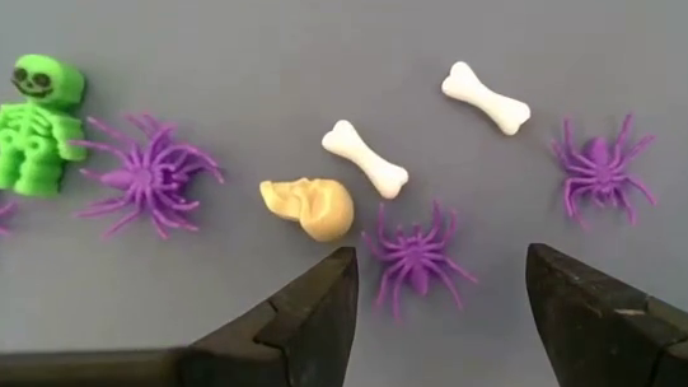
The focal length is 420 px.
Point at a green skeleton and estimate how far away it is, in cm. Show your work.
Pixel: (36, 122)
Opposite edges: (41, 55), (41, 196)
Span in pixels = 196 - 55 = 141 px
Actual span: about 3.4 cm
Depth = focal length * actual span / span in pixels = 420 * 3.4 / 141 = 10.1 cm
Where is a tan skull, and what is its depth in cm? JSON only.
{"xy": [308, 210], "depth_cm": 10.3}
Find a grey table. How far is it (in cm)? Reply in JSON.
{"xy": [249, 23], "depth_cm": 11.2}
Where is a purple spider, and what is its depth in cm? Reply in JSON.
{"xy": [417, 257], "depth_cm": 11.4}
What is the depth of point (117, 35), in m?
0.11
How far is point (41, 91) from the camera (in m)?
0.10
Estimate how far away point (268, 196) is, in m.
0.10
